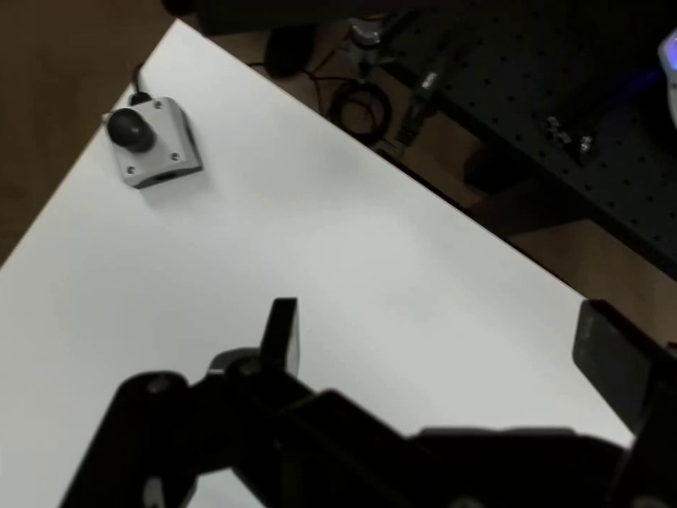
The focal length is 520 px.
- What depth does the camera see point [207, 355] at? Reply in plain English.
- Measured from the camera, point [207, 355] is 59.4 cm away.
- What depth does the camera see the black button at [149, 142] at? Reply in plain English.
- Measured from the camera, the black button at [149, 142] is 53.7 cm away.
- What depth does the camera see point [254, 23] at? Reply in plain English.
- Measured from the camera, point [254, 23] is 25.9 cm away.
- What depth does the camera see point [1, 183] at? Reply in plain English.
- Measured from the camera, point [1, 183] is 135.8 cm away.
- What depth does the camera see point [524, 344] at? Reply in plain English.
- Measured from the camera, point [524, 344] is 59.7 cm away.
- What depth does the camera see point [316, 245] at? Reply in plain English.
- Measured from the camera, point [316, 245] is 60.0 cm away.
